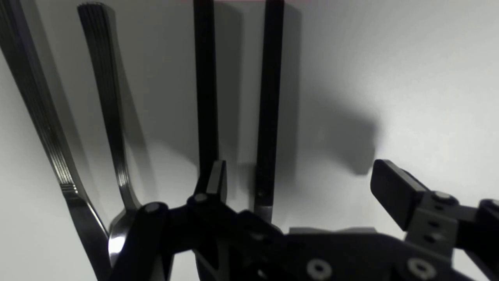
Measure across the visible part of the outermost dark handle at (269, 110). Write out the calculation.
Actual span ≈ 1.1 cm
Edges: (259, 110), (278, 111)
Span in the image = √((278 - 259)² + (111 - 110)²) = 19 px
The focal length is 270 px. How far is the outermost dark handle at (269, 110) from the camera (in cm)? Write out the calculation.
Distance from the camera = focal length × actual span / span in the image = 270 × 1.1 / 19 = 15.6 cm
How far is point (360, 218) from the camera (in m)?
0.179
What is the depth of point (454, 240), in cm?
8.4
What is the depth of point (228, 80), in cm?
14.6
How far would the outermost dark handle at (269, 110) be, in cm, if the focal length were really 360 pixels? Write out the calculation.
Distance from the camera = focal length × actual span / span in the image = 360 × 1.1 / 19 = 20.8 cm
